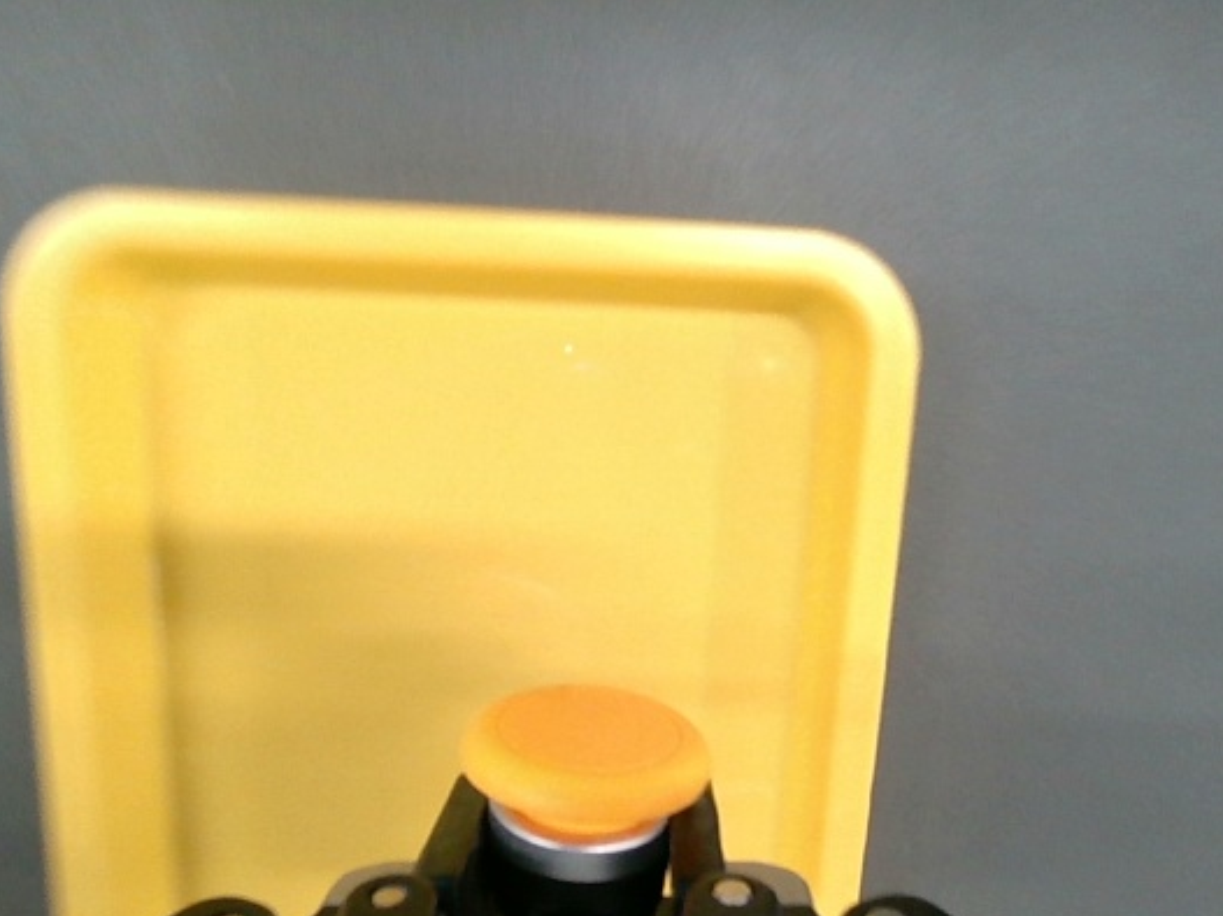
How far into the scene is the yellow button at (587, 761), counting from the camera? 13.2 centimetres.
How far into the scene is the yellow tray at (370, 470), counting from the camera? 29.5 centimetres.
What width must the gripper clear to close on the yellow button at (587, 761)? 3.7 centimetres.
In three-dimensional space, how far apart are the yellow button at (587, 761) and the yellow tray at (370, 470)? 18.8 centimetres.
